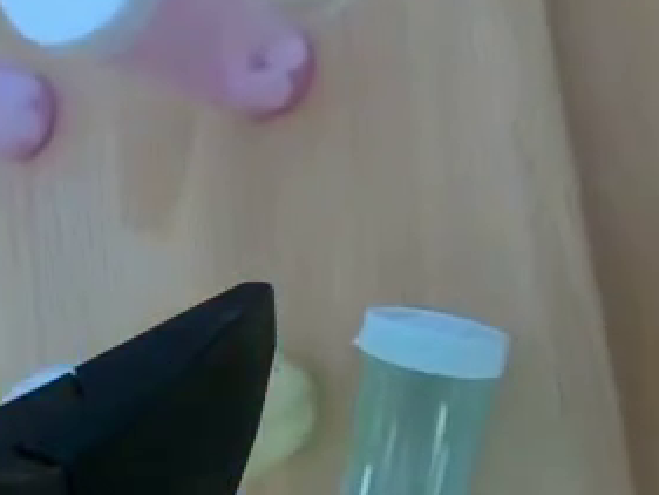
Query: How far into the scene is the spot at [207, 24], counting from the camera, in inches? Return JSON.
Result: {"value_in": 5.3}
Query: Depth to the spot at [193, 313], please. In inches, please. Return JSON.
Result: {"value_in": 3.8}
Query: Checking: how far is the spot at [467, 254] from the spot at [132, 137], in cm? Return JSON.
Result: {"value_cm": 8.5}
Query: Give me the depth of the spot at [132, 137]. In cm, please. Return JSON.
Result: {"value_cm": 18.5}
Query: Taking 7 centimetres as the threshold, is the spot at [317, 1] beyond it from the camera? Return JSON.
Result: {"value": true}
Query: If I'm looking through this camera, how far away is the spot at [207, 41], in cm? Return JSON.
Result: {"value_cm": 13.8}
